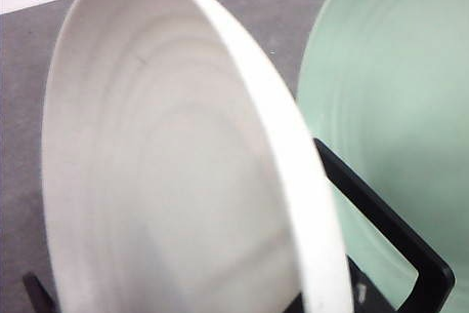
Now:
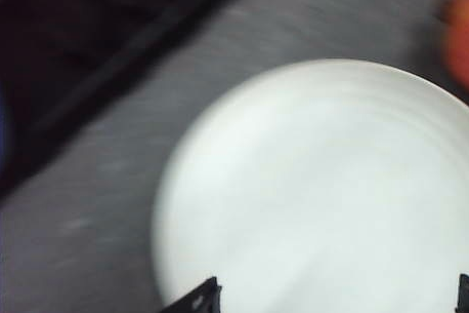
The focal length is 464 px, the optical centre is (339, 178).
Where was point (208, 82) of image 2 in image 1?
out of view
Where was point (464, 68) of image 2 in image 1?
out of view
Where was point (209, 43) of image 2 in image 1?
out of view
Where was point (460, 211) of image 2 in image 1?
out of view
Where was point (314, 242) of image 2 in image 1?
out of view
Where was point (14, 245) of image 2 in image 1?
out of view
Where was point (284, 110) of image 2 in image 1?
out of view
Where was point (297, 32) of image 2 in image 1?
out of view
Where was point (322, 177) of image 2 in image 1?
out of view
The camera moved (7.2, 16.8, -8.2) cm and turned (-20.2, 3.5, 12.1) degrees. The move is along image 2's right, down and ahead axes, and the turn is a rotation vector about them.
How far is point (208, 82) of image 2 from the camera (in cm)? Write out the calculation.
Same point in image 1: out of view, so can't triangulate
Depth by eye: about 31.9 cm
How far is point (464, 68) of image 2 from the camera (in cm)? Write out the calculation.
Same point in image 1: out of view, so can't triangulate
Depth by eye: about 27.8 cm
